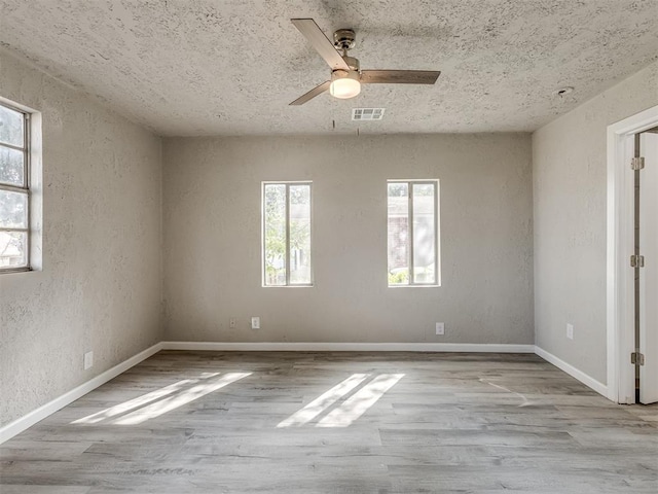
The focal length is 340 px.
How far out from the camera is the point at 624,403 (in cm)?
272

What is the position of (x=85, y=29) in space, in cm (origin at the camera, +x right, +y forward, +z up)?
(-143, 201, 128)

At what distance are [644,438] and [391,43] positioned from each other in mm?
3051

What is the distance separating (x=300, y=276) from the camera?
4.19 m

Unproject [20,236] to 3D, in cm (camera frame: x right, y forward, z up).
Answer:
(-221, 245, 8)

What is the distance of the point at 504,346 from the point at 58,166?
4732 mm

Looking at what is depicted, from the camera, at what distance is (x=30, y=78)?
2.41 m

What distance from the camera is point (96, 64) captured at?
2.41 m

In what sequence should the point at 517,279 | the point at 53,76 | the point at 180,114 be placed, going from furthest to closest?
the point at 517,279
the point at 180,114
the point at 53,76

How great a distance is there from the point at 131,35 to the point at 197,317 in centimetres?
300

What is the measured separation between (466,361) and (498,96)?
2651 mm

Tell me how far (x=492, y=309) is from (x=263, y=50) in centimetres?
359

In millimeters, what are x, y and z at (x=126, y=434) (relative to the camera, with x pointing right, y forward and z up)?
(-1362, 2305, -1265)

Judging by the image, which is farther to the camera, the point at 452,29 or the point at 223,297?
the point at 223,297

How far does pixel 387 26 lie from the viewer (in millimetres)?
2002

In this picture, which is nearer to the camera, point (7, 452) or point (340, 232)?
point (7, 452)

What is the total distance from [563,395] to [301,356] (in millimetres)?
2487

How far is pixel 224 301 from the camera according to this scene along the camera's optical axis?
4.14 metres

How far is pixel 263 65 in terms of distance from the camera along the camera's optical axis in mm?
2430

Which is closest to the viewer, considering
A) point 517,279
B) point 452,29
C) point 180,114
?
point 452,29

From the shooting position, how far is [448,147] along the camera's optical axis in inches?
160

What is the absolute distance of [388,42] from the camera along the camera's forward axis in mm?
2172

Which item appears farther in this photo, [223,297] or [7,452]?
[223,297]
